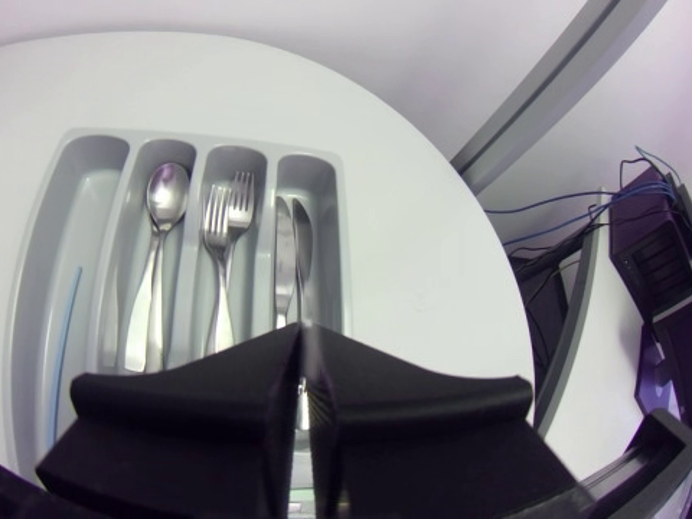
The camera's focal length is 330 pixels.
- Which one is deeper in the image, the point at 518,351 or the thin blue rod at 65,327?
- The point at 518,351
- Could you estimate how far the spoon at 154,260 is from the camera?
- About 261 mm
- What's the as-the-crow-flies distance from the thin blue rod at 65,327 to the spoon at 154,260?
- About 110 mm
